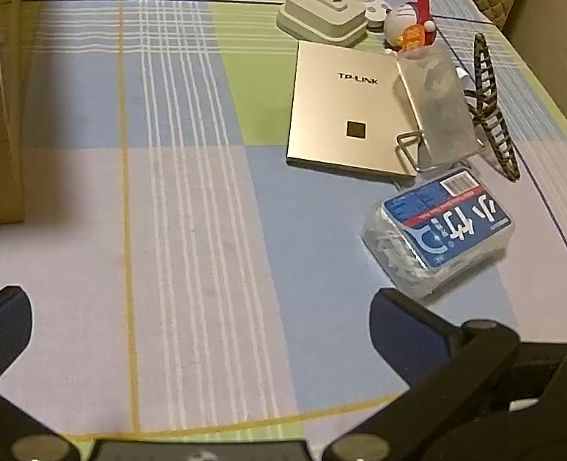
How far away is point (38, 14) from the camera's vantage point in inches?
14.89

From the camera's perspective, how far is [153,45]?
1.262 feet

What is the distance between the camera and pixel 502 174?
38.6cm

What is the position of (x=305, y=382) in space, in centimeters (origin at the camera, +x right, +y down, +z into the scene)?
(1.2, 7.4, 26.1)

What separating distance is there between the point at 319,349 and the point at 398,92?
0.184 metres

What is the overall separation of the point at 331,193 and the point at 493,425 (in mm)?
274

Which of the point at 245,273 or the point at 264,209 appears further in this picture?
the point at 264,209

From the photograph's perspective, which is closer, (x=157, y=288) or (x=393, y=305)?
(x=393, y=305)

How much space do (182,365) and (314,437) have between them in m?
0.071

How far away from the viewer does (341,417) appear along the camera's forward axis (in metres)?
0.254

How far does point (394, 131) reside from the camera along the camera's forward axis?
351 millimetres

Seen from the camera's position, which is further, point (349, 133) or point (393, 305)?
point (349, 133)

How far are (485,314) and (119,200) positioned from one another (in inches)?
8.82

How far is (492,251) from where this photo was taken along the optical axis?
339 millimetres

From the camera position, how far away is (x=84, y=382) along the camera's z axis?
0.234m

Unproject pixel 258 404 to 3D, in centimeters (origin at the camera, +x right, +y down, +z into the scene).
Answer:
(-1.0, 8.2, 25.0)

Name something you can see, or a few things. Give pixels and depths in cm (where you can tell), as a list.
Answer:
- red figurine (414, 24): 41.2 cm
- metal band (495, 105)
- blue label (440, 233): 29.6 cm
- white plug adapter (323, 17): 41.0 cm

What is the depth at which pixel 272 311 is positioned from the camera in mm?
281
